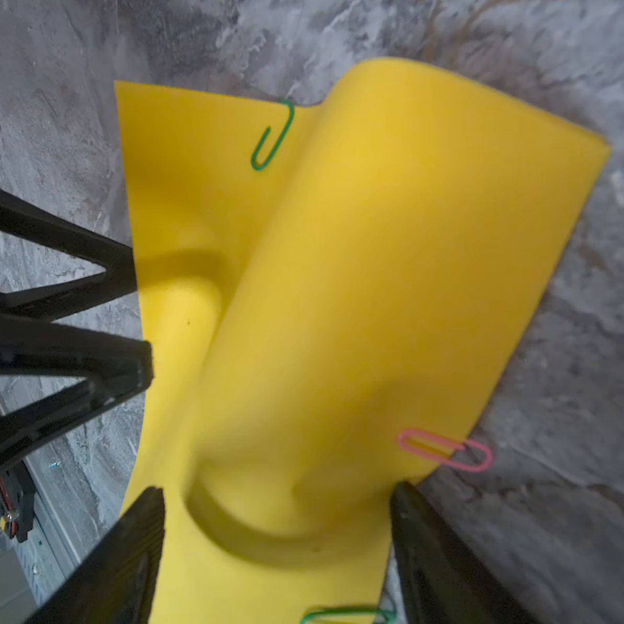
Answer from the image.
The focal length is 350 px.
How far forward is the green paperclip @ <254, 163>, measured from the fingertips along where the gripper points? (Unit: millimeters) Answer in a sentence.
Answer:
The gripper's remaining advance to be level with the green paperclip @ <254, 163> is 60 millimeters.
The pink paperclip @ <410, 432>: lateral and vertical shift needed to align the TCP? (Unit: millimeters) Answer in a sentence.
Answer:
The in-plane displacement between the gripper axis and the pink paperclip @ <410, 432> amounts to 33 millimeters to the right and 21 millimeters up.
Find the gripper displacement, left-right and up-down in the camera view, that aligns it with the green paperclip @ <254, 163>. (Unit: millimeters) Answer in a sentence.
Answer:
To center the green paperclip @ <254, 163> on the tool axis, the gripper moves 10 millimeters to the left and 76 millimeters up.
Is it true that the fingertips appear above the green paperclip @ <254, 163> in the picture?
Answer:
No.
